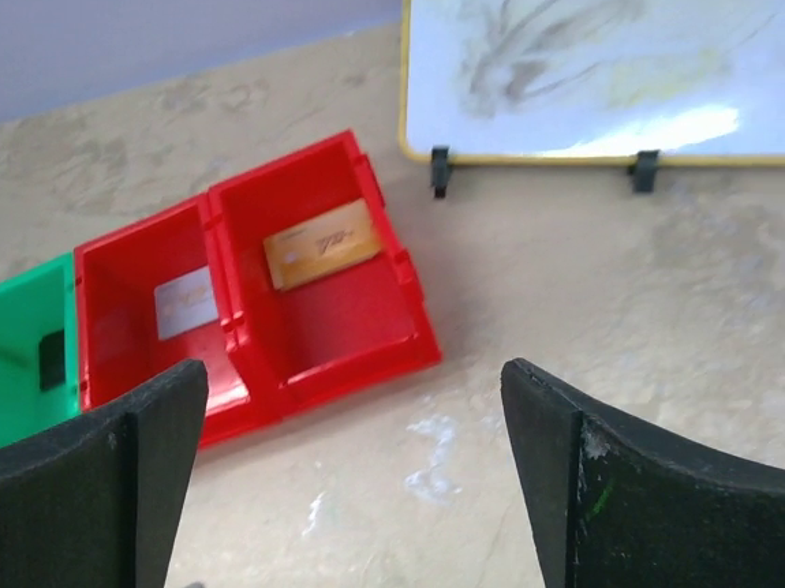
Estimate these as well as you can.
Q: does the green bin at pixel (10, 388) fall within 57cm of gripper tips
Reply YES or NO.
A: YES
